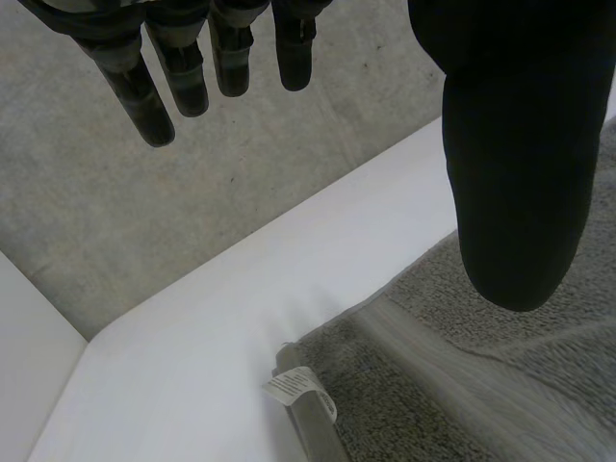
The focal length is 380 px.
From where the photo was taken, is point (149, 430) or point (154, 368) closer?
point (149, 430)

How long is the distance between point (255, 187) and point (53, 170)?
31.1 centimetres

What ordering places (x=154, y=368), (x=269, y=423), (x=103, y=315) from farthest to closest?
(x=103, y=315) → (x=154, y=368) → (x=269, y=423)

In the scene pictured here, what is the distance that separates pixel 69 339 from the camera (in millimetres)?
589

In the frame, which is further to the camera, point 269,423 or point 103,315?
point 103,315

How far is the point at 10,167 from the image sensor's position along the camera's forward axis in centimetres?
55.5

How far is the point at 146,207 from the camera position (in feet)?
2.04

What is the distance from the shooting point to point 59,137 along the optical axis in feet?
1.85

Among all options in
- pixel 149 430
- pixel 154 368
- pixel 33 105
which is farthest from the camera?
pixel 33 105

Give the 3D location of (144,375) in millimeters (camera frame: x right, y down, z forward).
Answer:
(-181, 156, 414)

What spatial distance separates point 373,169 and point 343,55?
8.12 inches

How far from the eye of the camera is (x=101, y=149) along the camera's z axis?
0.58 metres

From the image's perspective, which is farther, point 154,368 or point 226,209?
point 226,209

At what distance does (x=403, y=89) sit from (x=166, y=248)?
0.52 meters

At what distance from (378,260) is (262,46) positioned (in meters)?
0.42

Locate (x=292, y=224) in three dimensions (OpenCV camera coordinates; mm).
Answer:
(-28, -16, 621)

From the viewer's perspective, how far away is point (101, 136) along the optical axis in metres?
0.58

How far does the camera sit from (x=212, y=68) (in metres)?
0.60

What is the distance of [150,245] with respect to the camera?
0.64 meters

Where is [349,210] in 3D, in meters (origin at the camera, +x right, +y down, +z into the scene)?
(0.060, -0.035, 0.558)

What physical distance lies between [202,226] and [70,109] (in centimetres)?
26.2

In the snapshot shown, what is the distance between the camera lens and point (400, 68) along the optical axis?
688 mm

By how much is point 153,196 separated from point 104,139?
11.2 centimetres
